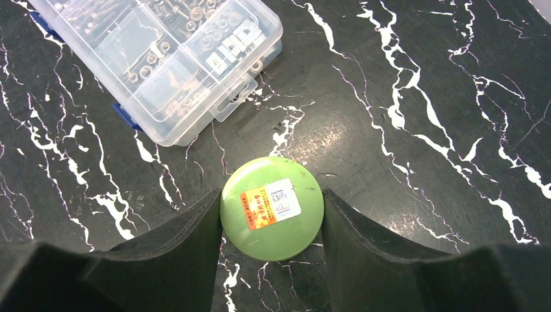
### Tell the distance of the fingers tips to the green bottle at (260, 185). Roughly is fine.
It measures 2cm.

